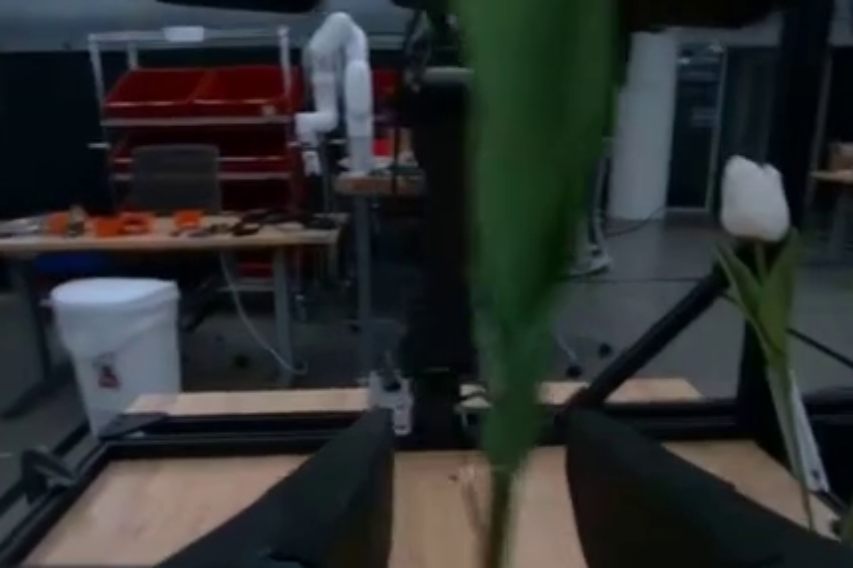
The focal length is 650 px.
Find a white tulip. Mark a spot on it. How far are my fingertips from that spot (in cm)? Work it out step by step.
Where the fingertips would meet: pixel (490, 443), depth ≈ 11.0 cm
White tulip: pixel (752, 214), depth ≈ 34.9 cm
Ahead = object depth − fingertip depth = 34.9 − 11.0 = 23.9 cm
Right of the fingertips ≈ 16.5 cm
Down from the fingertips ≈ -8.2 cm
Total distance = √(ahead² + right² + down²) = √(23.9² + 16.5² + (-8.2)²) = 30.2 cm
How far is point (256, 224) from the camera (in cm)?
300.7
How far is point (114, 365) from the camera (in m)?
2.538
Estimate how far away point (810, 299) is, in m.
4.186
